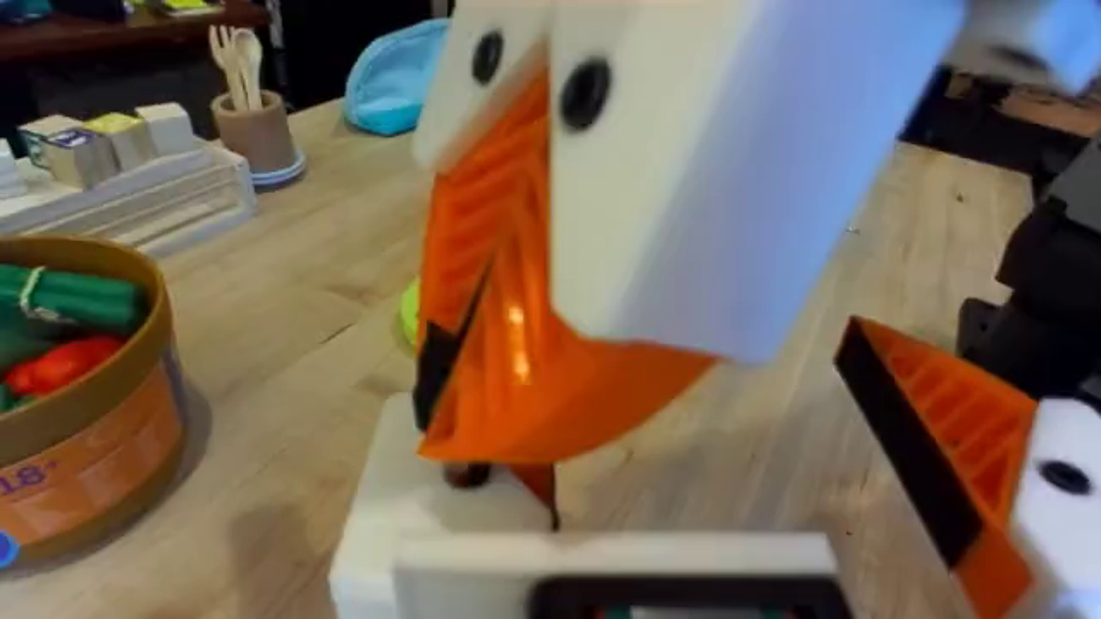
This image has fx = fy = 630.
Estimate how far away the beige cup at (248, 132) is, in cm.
52.3
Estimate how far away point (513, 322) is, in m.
0.12
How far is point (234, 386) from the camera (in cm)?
37.7
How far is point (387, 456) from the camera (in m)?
0.12
